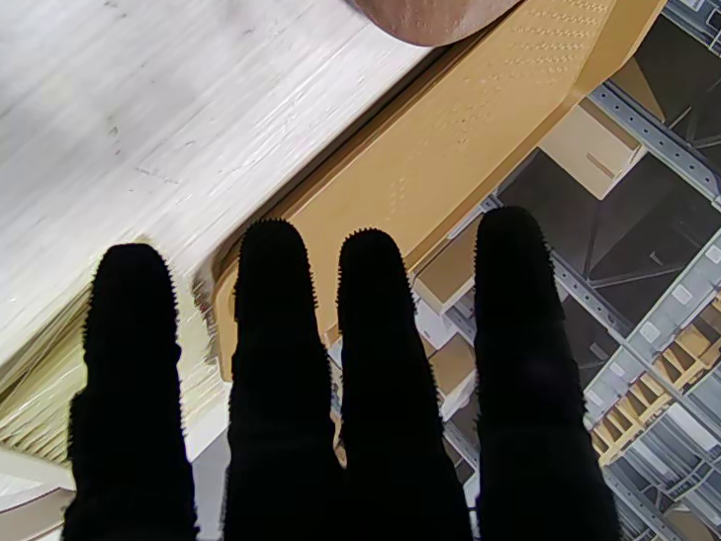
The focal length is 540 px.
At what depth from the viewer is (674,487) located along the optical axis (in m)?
0.525

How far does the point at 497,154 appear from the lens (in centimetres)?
41.6

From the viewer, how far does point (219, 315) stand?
0.228 m

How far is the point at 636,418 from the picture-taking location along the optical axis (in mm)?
538

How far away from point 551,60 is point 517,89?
33mm

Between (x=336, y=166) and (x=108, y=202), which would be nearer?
(x=108, y=202)

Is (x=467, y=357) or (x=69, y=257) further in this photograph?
(x=467, y=357)

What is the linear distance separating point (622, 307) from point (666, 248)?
67 mm

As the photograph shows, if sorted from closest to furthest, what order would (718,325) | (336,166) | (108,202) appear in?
1. (108,202)
2. (336,166)
3. (718,325)

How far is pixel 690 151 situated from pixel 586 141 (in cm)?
8.8

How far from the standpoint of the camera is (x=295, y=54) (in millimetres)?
159

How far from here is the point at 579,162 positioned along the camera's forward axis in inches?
21.76

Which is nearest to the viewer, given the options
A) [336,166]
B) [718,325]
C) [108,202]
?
[108,202]

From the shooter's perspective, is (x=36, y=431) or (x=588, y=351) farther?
(x=588, y=351)

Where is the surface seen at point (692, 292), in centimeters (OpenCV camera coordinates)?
(30.1, 1.8, 52.8)

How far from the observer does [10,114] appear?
0.103m

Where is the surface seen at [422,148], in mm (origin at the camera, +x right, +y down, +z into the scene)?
(32, -65, 290)

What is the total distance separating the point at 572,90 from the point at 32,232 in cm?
41.9

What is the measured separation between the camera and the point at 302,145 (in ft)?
0.662

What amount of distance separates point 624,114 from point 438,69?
391 mm

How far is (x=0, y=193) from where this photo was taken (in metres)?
0.114

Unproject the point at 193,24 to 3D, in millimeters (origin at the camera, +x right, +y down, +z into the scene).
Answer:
(-40, -59, 122)

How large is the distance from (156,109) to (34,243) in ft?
0.157
